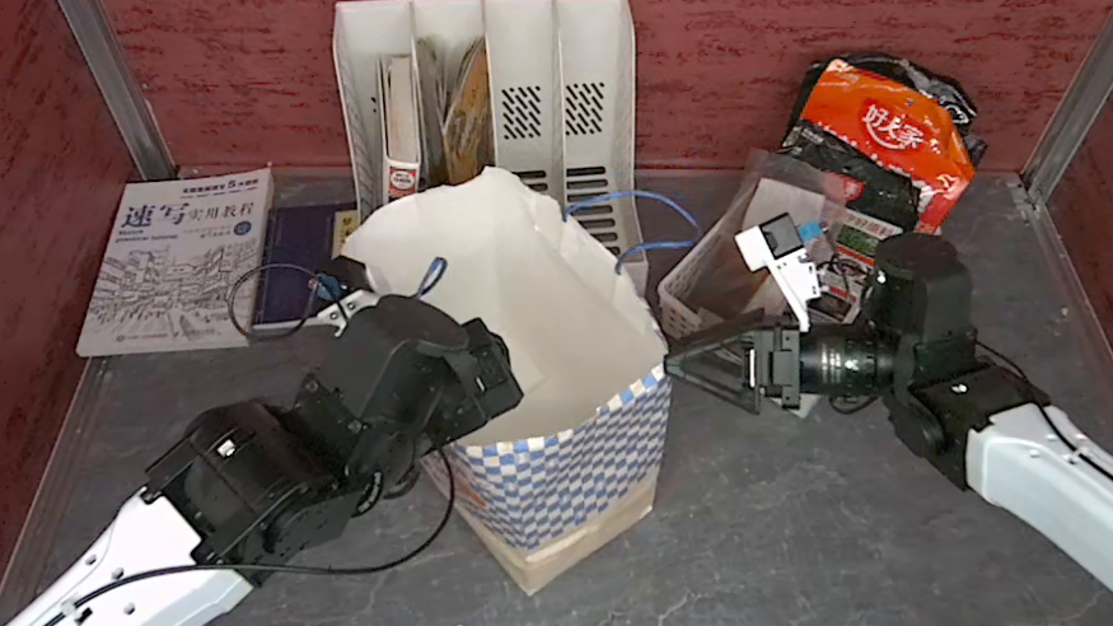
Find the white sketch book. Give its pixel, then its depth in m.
(182, 261), 1.117 m
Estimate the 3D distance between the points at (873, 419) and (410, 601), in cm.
52.2
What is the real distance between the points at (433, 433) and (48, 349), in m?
0.645
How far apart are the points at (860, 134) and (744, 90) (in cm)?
18.6
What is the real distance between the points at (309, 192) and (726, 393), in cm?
72.0
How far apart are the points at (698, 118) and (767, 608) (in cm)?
60.9
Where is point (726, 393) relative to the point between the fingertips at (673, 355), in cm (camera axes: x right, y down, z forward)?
3.1, 2.1, -6.8
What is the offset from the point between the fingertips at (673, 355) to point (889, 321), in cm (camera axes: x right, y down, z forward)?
14.8, -3.3, -8.0
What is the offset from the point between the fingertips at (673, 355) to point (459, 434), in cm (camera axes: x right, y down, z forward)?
-16.0, 4.0, -13.0
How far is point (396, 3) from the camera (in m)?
1.036
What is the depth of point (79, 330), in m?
1.055
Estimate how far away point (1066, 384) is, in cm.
105.1
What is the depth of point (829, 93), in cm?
102.8
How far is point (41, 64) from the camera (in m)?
0.995
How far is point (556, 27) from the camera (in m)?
1.060
